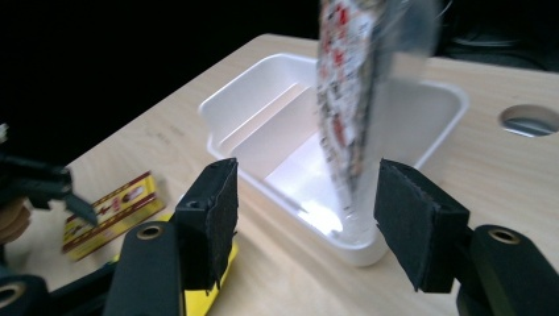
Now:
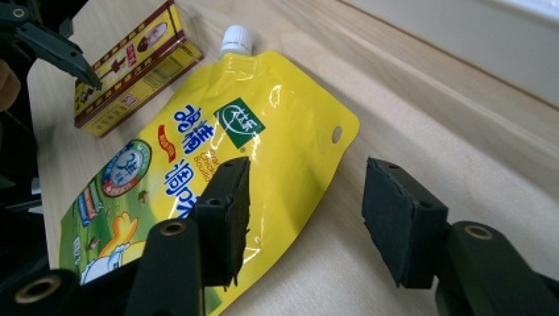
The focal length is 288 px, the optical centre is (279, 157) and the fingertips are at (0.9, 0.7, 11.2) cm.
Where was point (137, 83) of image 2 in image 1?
[118, 223]
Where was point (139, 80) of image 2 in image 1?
[119, 221]
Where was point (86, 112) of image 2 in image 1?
[73, 242]
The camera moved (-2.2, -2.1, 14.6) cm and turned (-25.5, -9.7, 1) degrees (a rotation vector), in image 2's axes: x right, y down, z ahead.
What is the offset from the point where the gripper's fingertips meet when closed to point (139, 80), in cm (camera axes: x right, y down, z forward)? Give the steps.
In image 1: (119, 221)
Lens distortion: small
With the camera's turn undone = (119, 221) rotated by (25.5, 9.7, -1) degrees = (178, 93)
Disparity in x = 178 - 139 = 39 px
Pixels from centre = 178 - 279 = -101 px
Depth = (focal length * move right - pixels from centre * move ahead) / disparity = (288 * (-2.2) - (-101) * 14.6) / 39 = (-633.6 - (-1474.6)) / 39 = 841 / 39 = 21.6 cm
Right of the camera = (x - centre x) * depth / focal length = (139 - 279) * 21.6 / 288 = -10.5 cm
Down from the camera = (y - centre y) * depth / focal length = (80 - 157) * 21.6 / 288 = -5.8 cm
Offset = (right, down, depth) - fingertips = (-10.5, -5.8, 21.6) - (0.9, 0.7, 11.2) = (-11.4, -6.5, 10.4) cm
Between the fingers? no
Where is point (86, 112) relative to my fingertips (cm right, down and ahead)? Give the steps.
In image 1: (73, 242)
Lens distortion: small
With the camera's turn undone = (73, 242) rotated by (25.5, 9.7, -1) degrees = (144, 112)
Disparity in x = 144 - 86 = 58 px
Pixels from centre = 144 - 279 = -135 px
Depth = (focal length * move right - pixels from centre * move ahead) / disparity = (288 * (-2.2) - (-135) * 14.6) / 58 = (-633.6 - (-1971)) / 58 = 1337.4 / 58 = 23.1 cm
Right of the camera ≈ -15.7 cm
Down from the camera ≈ -3.7 cm
Offset = (right, down, depth) - fingertips = (-15.7, -3.7, 23.1) - (0.9, 0.7, 11.2) = (-16.6, -4.4, 11.9) cm
Between the fingers? no
